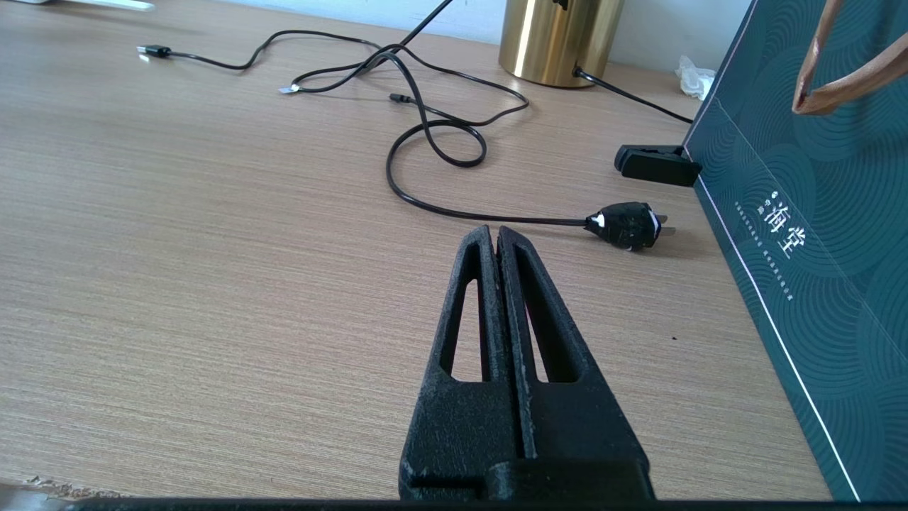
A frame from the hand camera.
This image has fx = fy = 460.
In camera coordinates, the plug near (626, 222) has a depth of 30.7 cm.
For the plug near (626, 222), the width is 3.3 cm.
Measured end to end, the plug near (626, 222) is approximately 5.1 cm.
